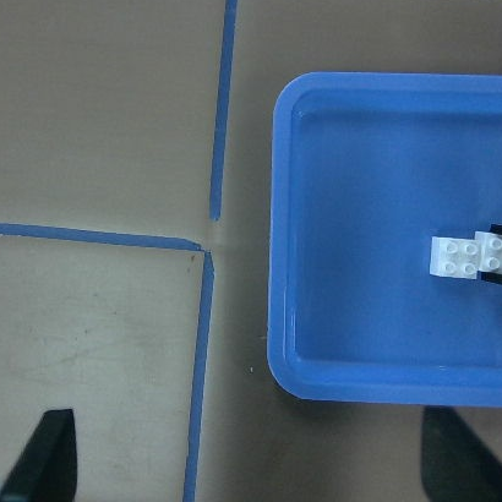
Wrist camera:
- Approach-axis distance from fingertips to the blue tray near (391, 159), please.
- 34.1 cm
- Which horizontal and vertical shift centers the end effector on the blue tray near (391, 159)?
- right 14.3 cm; up 6.3 cm
